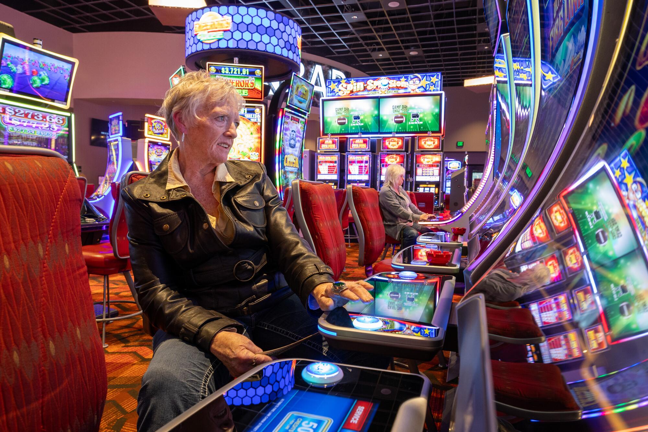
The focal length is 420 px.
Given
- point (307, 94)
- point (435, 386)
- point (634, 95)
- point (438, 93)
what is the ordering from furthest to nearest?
point (438, 93) > point (307, 94) > point (435, 386) > point (634, 95)

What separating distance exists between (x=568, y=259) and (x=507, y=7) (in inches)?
58.3

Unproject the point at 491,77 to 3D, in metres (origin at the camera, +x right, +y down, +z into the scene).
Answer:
(4.05, -3.34, 10.09)

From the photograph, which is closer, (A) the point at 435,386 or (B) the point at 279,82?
(A) the point at 435,386

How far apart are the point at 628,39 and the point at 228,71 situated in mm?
4853

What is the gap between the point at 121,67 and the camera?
28.5 feet

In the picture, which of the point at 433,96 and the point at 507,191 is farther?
the point at 433,96

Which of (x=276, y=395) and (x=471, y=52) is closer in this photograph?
(x=276, y=395)

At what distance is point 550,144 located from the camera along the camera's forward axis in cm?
83

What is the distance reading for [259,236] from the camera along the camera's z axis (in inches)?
49.9

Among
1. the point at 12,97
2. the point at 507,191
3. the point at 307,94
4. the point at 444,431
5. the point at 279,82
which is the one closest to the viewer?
the point at 444,431

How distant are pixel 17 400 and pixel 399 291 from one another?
0.75 meters

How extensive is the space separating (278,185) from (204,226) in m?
4.08

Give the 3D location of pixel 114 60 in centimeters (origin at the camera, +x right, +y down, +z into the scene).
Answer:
(-434, -324, 866)

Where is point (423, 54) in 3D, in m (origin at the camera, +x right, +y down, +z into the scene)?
(2.56, -4.15, 10.71)

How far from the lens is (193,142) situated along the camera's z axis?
128 cm

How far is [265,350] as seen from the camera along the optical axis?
3.86 ft

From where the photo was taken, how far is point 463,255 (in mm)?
1694

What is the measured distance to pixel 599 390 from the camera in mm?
293

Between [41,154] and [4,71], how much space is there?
4469 millimetres

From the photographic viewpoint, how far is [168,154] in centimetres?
131

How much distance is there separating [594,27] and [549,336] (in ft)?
1.44

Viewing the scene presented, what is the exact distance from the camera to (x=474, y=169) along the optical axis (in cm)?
1309
